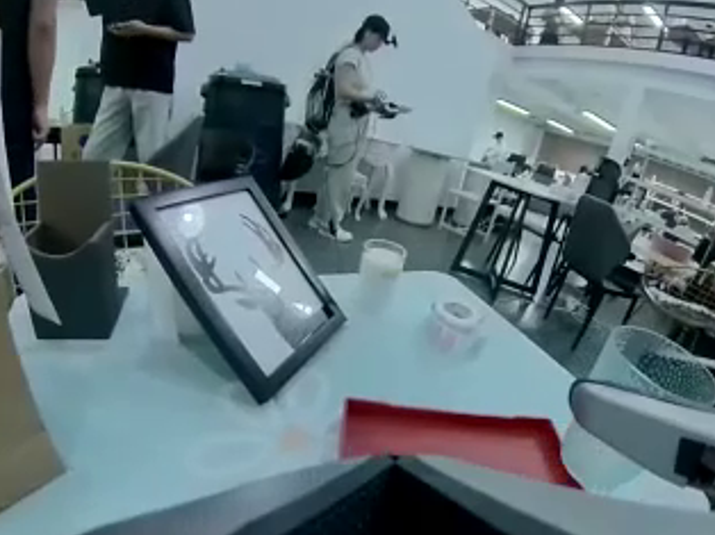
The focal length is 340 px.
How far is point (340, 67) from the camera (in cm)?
193.4
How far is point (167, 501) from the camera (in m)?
0.173
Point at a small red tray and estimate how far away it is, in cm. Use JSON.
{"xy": [518, 447], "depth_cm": 27.5}
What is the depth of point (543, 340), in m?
1.815
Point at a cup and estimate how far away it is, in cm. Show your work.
Location: (381, 265)
Opposite edges: (373, 308), (386, 241)
Size in pixels = √((386 − 373)² + (308 − 241)²) = 68 px
Actual size ≈ 8.5 cm
Distance from the camera = focal length × actual size / size in pixels = 340 × 8.5 / 68 = 42.5 cm
